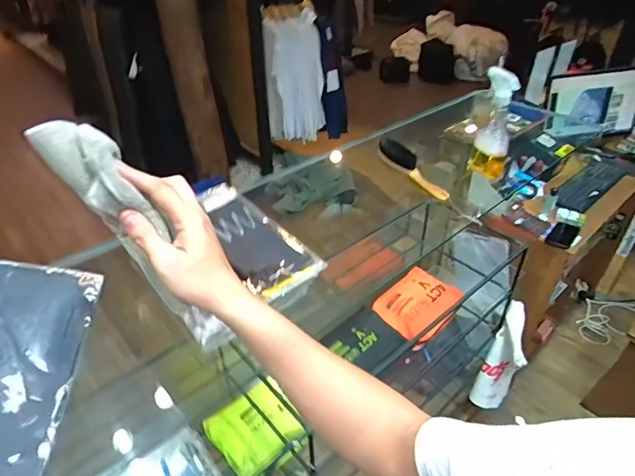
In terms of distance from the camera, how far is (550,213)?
1470mm

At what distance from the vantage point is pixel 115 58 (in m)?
2.44

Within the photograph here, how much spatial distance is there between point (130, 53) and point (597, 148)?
92.09 inches

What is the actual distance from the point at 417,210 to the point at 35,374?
4.681 ft

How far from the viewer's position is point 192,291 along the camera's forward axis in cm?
37.9

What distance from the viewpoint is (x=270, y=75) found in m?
2.68

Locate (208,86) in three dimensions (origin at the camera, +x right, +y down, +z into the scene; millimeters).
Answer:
(-619, -866, 2462)

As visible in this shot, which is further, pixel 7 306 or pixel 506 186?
pixel 506 186

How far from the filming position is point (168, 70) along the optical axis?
93.65 inches

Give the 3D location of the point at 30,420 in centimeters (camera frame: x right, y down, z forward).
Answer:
(-30.7, 19.5, 46.4)

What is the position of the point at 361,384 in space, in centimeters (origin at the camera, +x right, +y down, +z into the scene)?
(4.6, 15.3, 44.8)

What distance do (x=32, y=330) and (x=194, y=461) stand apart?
25.54 inches

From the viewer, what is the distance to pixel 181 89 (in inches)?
95.87

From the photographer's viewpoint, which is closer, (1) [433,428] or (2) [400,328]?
(1) [433,428]

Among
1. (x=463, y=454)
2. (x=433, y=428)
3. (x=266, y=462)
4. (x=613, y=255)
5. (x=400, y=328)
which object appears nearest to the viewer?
(x=463, y=454)

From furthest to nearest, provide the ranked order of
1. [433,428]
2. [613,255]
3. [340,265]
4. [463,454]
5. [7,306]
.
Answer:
[613,255] > [340,265] > [7,306] > [433,428] > [463,454]

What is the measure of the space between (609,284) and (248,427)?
6.558ft

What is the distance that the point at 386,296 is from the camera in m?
1.51

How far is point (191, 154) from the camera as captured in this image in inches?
105.55

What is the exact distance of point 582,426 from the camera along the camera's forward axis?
31.1cm

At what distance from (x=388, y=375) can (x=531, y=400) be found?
0.57 metres

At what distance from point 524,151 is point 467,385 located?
3.082 ft

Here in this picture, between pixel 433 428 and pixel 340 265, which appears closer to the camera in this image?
pixel 433 428
